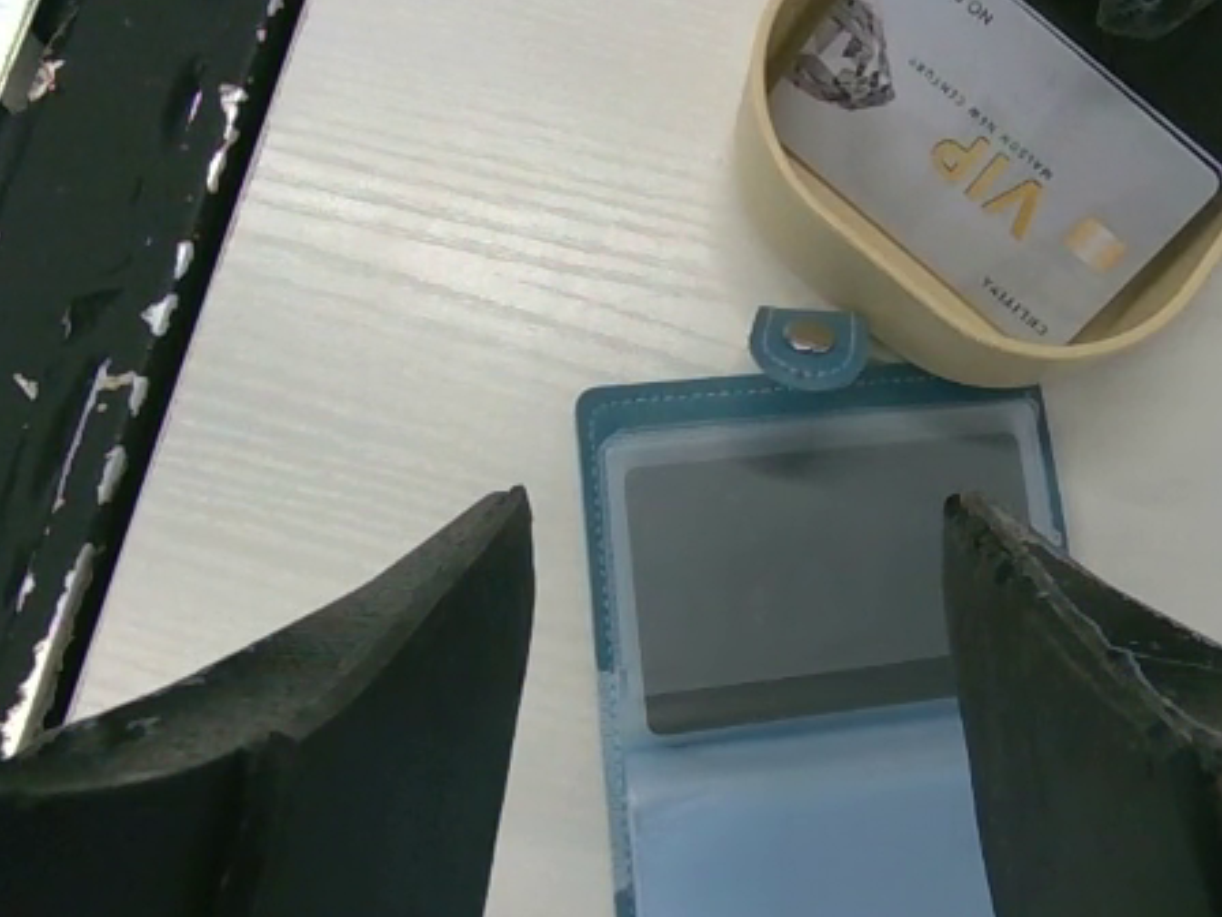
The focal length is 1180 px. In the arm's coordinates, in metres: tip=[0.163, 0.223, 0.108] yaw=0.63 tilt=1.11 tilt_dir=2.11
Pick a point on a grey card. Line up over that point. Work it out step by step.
Grey card: at (800, 571)
Spot straight below the gripper: (663, 562)
Offset right in the image ≈ 0.028 m
Offset up in the image ≈ -0.002 m
Image right, in the arm's axes = (cos(yaw), sin(yaw)) = (cos(0.63), sin(0.63)) = (0.808, 0.589)
Image up, in the arm's axes = (-sin(yaw), cos(yaw)) = (-0.589, 0.808)
Move = offset right × image right + offset up × image up = 0.028 × (0.808, 0.589) + (-0.002) × (-0.589, 0.808) = (0.024, 0.015) m
Goal = tip + move = (0.163, 0.223) + (0.024, 0.015) = (0.187, 0.238) m
Distance to move = √(0.024² + 0.015²) = 0.028 m
Lined up before moving (within 0.02 m)? 0.028 ≥ 0.02, so no
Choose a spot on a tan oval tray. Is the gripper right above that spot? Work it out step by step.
Tan oval tray: at (776, 162)
Spot straight below the gripper: (663, 562)
Offset right in the image ≈ 0.018 m
Offset up in the image ≈ 0.075 m
Image right, in the arm's axes = (cos(yaw), sin(yaw)) = (cos(0.63), sin(0.63)) = (0.808, 0.589)
Image up, in the arm's axes = (-sin(yaw), cos(yaw)) = (-0.589, 0.808)
Move = offset right × image right + offset up × image up = 0.018 × (0.808, 0.589) + 0.075 × (-0.589, 0.808) = (-0.030, 0.071) m
Goal = tip + move = (0.163, 0.223) + (-0.030, 0.071) = (0.133, 0.294) m
Distance to move = √((-0.030)² + 0.071²) = 0.077 m
Lined up (within 0.02 m)? 0.077 ≥ 0.02, so no
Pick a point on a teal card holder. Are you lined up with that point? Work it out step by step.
Teal card holder: at (825, 817)
Spot straight below the gripper: (663, 562)
Offset right in the image ≈ 0.032 m
Offset up in the image ≈ -0.049 m
Image right, in the arm's axes = (cos(yaw), sin(yaw)) = (cos(0.63), sin(0.63)) = (0.808, 0.589)
Image up, in the arm's axes = (-sin(yaw), cos(yaw)) = (-0.589, 0.808)
Move = offset right × image right + offset up × image up = 0.032 × (0.808, 0.589) + (-0.049) × (-0.589, 0.808) = (0.055, -0.021) m
Goal = tip + move = (0.163, 0.223) + (0.055, -0.021) = (0.218, 0.202) m
Distance to move = √(0.055² + (-0.021)²) = 0.059 m
Lined up (within 0.02 m)? 0.059 ≥ 0.02, so no
